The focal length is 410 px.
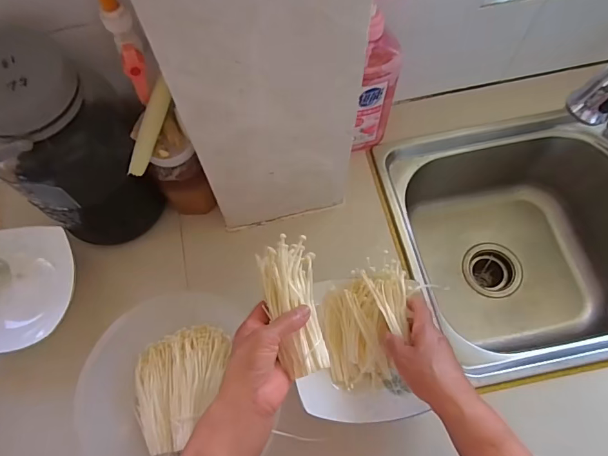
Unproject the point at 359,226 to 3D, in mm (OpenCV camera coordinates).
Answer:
(84, -2, 638)

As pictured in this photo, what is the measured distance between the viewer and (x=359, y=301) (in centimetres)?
54.6

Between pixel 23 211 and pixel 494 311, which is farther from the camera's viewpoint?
pixel 494 311

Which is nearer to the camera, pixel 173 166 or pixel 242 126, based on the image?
pixel 242 126

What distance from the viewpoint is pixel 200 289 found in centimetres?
60.6

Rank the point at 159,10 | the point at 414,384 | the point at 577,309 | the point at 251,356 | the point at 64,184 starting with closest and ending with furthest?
1. the point at 159,10
2. the point at 251,356
3. the point at 414,384
4. the point at 64,184
5. the point at 577,309

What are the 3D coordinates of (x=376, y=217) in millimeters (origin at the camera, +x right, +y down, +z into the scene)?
(110, -15, 640)

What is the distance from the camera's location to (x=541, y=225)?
0.826 meters

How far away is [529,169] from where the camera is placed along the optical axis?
0.794 meters

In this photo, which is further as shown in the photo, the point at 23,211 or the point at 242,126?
the point at 23,211

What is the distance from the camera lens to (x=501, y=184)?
826mm

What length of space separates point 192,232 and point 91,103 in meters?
0.241

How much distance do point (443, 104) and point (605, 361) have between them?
0.477m

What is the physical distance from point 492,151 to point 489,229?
0.499ft

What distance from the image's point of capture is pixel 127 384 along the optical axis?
1.711ft

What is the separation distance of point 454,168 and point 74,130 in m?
0.654

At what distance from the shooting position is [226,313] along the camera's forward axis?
0.592 metres

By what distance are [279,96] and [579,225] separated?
0.662 m

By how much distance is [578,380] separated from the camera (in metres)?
0.887

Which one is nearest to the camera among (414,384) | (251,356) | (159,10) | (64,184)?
(159,10)

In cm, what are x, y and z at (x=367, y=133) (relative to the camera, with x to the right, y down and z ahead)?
(9.9, -14.8, 66.3)

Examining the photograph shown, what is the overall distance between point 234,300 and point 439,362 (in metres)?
0.310

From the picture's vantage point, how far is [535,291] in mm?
802
